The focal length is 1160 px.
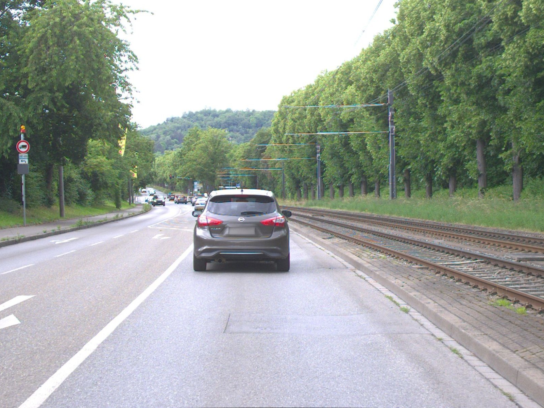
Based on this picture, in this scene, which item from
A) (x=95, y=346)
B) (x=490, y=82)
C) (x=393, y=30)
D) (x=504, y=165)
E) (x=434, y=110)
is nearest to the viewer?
(x=95, y=346)

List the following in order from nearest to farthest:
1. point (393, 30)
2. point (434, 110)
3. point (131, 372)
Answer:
point (131, 372) < point (434, 110) < point (393, 30)

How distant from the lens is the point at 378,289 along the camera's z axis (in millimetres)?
17589

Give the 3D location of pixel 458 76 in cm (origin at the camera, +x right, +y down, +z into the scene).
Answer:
(1010, -685, 6298)

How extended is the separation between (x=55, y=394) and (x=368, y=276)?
12.1 meters

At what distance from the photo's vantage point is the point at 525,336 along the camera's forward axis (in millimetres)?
10591

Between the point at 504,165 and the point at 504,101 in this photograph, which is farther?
the point at 504,165

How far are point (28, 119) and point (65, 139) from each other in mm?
9429

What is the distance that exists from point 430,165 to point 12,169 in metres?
29.9

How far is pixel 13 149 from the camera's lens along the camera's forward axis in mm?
56390

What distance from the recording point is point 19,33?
58.0 metres

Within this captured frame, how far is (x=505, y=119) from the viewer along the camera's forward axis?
54.6 meters

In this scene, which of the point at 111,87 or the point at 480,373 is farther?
the point at 111,87

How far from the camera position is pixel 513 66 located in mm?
49529

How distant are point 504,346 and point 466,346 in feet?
3.50

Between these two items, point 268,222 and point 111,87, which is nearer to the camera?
point 268,222

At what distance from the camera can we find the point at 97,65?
55.5 metres

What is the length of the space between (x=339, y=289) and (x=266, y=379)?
844 cm

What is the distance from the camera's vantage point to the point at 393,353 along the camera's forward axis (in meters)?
10.8

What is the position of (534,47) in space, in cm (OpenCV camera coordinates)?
(1069, -633, 4729)

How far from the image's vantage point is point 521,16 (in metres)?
47.8

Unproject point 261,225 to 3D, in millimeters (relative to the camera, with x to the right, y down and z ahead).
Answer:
(-179, 383, 20366)

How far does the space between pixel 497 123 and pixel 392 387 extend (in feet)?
174
